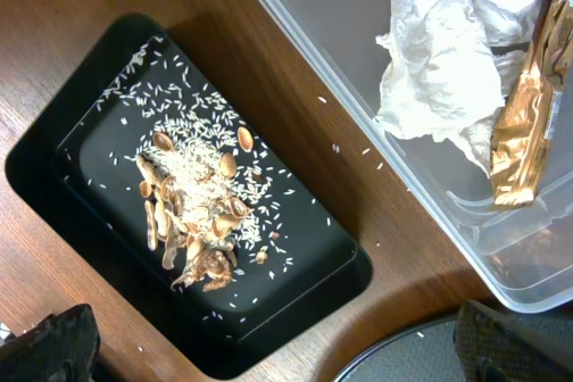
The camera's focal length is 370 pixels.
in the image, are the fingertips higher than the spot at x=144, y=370 Yes.
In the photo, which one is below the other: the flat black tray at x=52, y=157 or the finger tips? The finger tips appear below the flat black tray at x=52, y=157 in the photo.
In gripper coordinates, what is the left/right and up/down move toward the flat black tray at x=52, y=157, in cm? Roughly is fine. Move 21 cm left and 5 cm down.
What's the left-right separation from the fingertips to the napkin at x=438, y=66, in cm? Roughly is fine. From here, 10 cm right.
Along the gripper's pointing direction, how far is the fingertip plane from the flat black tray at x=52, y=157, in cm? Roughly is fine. I'd say 24 cm.
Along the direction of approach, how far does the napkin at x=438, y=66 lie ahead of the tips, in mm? 172 mm more.
